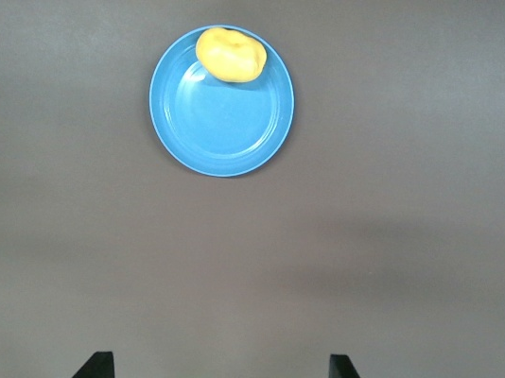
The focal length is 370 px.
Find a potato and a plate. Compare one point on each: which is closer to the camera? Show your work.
Potato: at (230, 53), depth: about 45.6 cm
Plate: at (223, 117), depth: about 52.6 cm
Comparison: 45.6 < 52.6
Closer to the camera: potato
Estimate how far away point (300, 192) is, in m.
0.566
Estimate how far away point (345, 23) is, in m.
0.496
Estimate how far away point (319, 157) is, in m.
0.550
